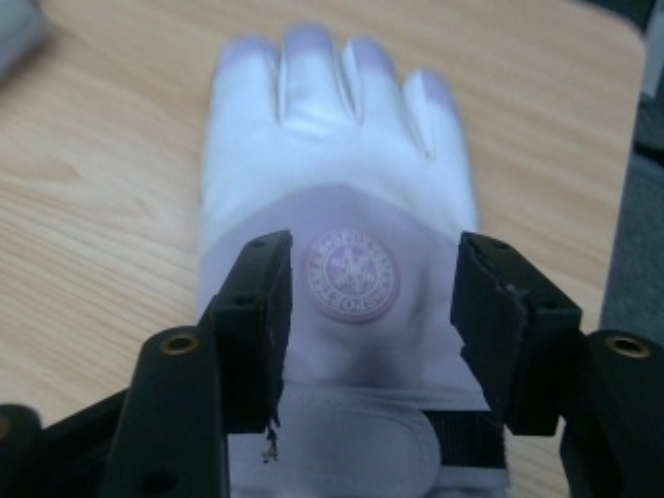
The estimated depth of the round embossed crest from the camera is 141 mm.
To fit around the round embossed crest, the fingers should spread 28 mm.
